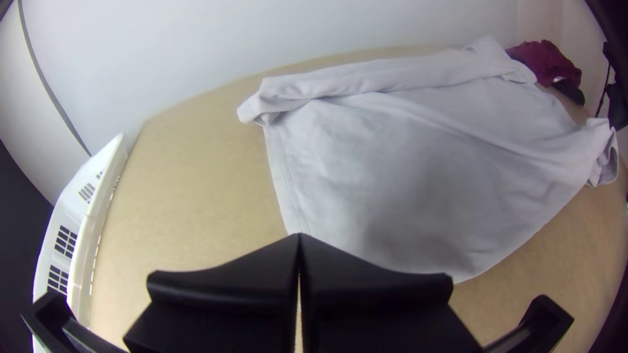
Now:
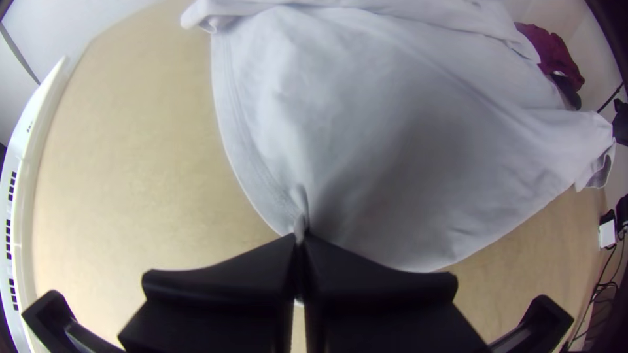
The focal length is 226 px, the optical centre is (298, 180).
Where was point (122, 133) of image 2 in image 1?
[207, 212]
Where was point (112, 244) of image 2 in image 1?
hidden
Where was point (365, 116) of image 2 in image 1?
[394, 186]
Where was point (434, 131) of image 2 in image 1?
[447, 185]
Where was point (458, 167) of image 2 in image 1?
[471, 207]
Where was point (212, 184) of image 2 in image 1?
hidden
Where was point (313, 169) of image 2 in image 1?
[361, 230]
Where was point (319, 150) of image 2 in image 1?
[364, 216]
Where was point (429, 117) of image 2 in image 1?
[442, 176]
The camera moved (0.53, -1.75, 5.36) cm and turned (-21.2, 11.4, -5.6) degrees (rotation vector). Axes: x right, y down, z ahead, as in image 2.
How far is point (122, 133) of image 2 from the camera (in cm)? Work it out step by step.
Same point in image 1: (207, 212)
Lens distortion: too large to triangulate
Depth by eye ~ 13.3 cm
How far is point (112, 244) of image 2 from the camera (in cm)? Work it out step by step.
Same point in image 1: hidden, so can't triangulate
Depth by eye ~ 10.6 cm
